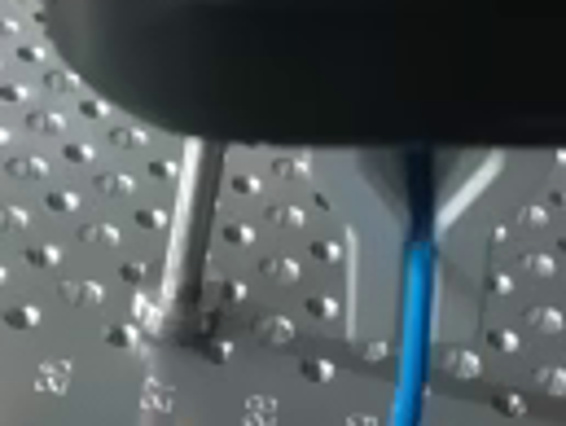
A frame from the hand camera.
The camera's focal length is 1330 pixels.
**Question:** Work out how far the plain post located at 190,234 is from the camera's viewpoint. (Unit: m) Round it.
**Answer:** 0.26

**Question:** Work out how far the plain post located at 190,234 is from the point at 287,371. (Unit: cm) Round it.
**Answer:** 3

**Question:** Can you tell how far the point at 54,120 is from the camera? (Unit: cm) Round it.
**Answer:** 32

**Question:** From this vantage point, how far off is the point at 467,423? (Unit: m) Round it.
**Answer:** 0.26

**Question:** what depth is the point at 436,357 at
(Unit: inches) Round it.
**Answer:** 11

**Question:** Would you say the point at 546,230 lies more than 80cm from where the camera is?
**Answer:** No.

